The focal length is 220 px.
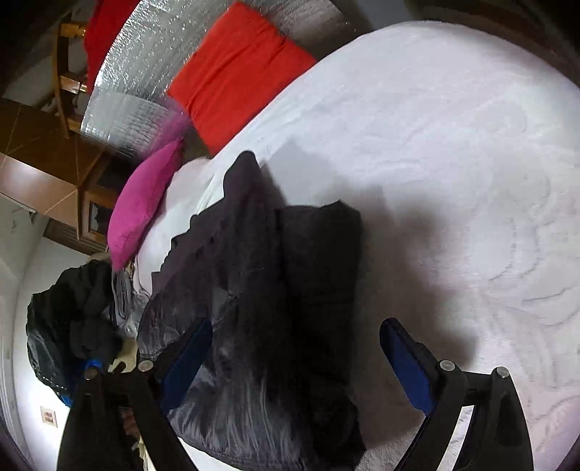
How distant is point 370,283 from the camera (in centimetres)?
13.3

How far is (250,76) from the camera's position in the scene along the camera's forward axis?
15.22 inches

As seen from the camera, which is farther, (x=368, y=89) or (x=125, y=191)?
(x=125, y=191)

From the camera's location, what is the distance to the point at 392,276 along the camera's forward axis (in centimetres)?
12.4

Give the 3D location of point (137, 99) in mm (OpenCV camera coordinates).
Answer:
(-541, -535, 479)

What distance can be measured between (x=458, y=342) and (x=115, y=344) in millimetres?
913

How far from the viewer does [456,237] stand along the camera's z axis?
0.10 meters

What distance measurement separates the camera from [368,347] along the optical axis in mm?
119

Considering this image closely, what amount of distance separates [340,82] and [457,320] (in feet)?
1.00

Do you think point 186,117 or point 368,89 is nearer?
point 368,89

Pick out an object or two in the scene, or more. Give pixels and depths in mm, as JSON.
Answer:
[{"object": "garment", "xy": [272, 308], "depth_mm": 126}]

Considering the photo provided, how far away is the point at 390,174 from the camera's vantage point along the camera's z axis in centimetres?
14.4

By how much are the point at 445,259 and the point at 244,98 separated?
20.63 inches

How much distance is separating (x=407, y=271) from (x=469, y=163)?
0.08m

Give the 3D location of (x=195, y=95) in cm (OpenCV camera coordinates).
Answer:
(-28.0, -45.1, 46.9)

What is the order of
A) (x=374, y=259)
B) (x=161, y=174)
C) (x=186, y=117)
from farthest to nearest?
(x=186, y=117) → (x=161, y=174) → (x=374, y=259)

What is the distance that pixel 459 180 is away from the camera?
0.11 meters

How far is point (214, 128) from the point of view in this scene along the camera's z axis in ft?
1.59
